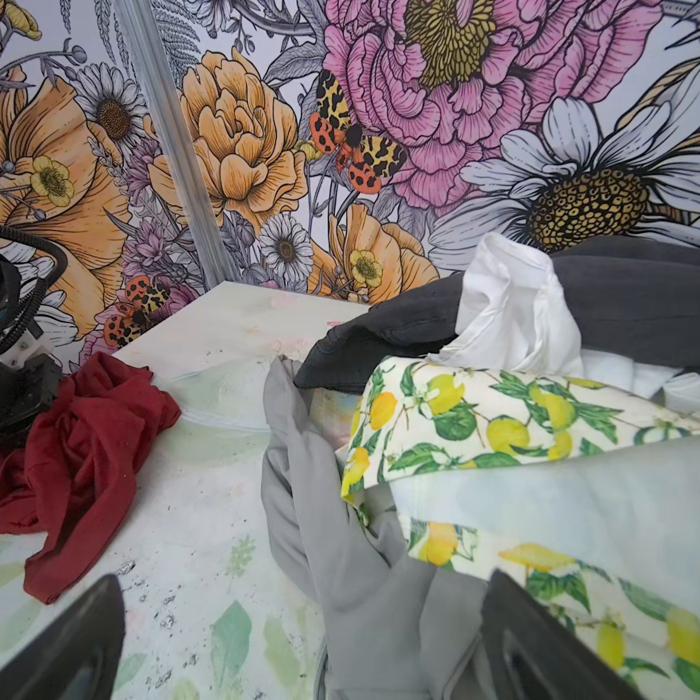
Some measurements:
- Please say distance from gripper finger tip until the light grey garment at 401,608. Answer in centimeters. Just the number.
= 15.1
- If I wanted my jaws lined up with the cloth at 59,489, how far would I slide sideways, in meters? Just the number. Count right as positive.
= -0.226
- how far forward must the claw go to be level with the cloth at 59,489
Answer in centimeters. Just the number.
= 22.2
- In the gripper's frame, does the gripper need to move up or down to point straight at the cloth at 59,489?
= down
